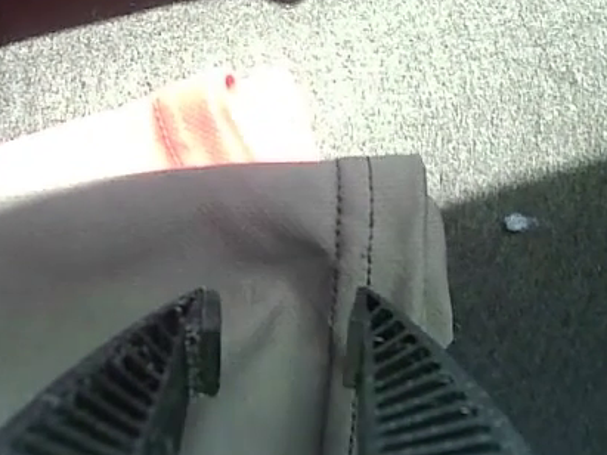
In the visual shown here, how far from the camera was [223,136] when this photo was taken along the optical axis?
169 millimetres

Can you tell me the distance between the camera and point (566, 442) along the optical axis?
0.212m

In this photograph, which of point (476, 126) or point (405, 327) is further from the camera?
point (476, 126)

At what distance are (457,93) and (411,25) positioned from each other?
28 mm

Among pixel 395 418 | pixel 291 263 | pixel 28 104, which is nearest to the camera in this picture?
pixel 395 418

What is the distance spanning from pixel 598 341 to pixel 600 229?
0.117 ft

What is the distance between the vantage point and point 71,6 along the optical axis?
21.1cm

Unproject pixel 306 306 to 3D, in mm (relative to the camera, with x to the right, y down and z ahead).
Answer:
(1, 17, 148)

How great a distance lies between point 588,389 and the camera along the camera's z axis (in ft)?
0.709

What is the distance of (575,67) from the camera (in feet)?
0.779

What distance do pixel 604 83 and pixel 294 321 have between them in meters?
0.154

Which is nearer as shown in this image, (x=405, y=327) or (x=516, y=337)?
(x=405, y=327)

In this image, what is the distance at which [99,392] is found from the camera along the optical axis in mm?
100

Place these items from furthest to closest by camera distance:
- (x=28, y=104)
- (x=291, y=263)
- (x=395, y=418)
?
(x=28, y=104)
(x=291, y=263)
(x=395, y=418)

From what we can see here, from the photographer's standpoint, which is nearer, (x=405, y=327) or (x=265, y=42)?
(x=405, y=327)

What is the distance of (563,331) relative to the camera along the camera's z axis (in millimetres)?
218

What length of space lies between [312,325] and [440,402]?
0.160ft

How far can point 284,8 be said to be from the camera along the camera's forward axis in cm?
22.4

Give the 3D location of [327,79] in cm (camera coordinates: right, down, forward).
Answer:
(0.8, -4.9, 22.2)

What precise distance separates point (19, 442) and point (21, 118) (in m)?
0.139

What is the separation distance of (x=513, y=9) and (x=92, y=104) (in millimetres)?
147

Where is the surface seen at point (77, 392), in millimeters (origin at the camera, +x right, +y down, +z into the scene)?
(-33, 24, 98)

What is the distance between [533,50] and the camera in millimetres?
237
